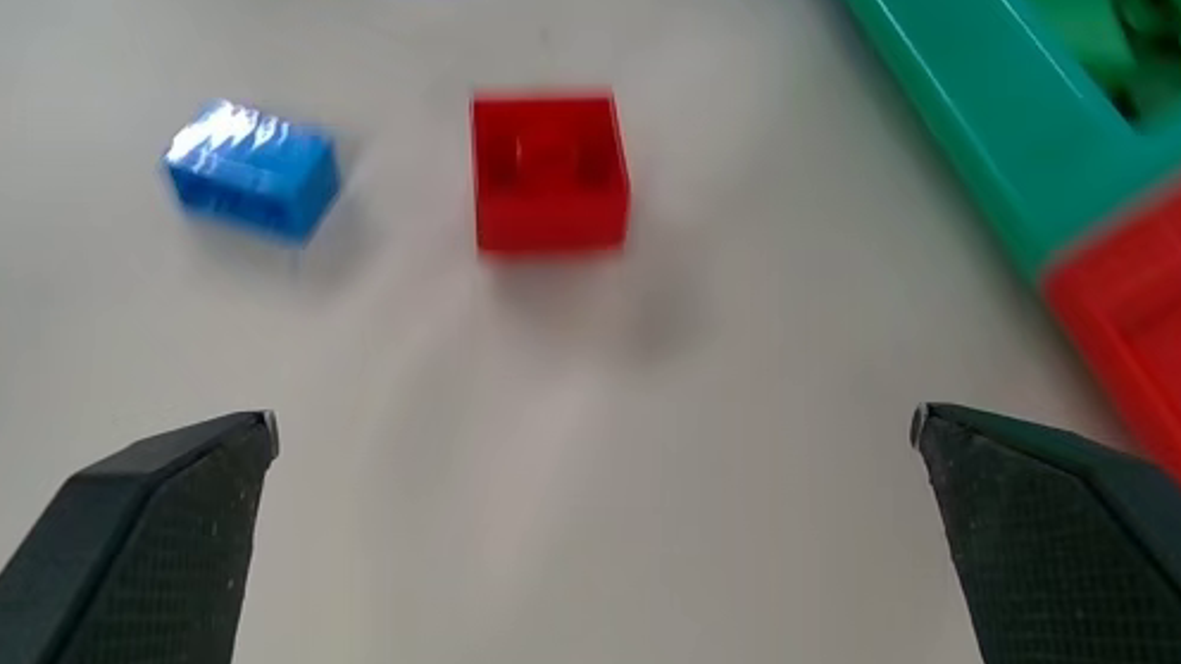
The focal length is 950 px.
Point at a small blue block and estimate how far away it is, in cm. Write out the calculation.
Position in the image: (248, 167)
Edge pixels: (173, 145), (335, 195)
Span in pixels = √((335 - 173)² + (195 - 145)²) = 170 px
Real span ≈ 3.5 cm
Distance = focal length × real span / span in pixels = 950 × 3.5 / 170 = 19.6 cm
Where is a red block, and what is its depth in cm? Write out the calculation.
Position in the image: (551, 167)
Edge pixels: (551, 98), (551, 253)
Span in pixels = 253 - 98 = 155 px
Real span ≈ 3.3 cm
Distance = focal length × real span / span in pixels = 950 × 3.3 / 155 = 20.2 cm
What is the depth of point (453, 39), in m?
0.26
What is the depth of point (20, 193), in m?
0.21
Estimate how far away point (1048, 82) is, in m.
0.19
